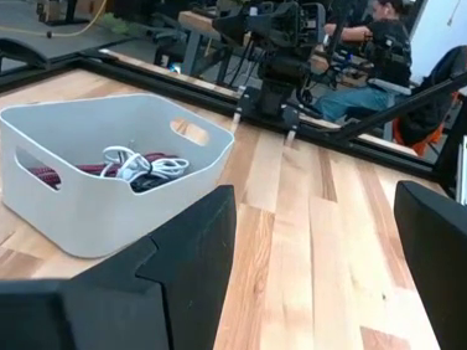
Q: Advance the TCP 280 millimetres along its approach direction: would it remain short of the bin at pixel <100, 219>? Answer yes or no.
A: No
Q: Left or right: which way must the jaws travel to line up with the bin at pixel <100, 219>?
A: For the bin at pixel <100, 219>, it's left.
Q: Check the wrist cam and decide if the hand goes up or down to aim at the bin at pixel <100, 219>.
A: Shift down, then it points at the bin at pixel <100, 219>.
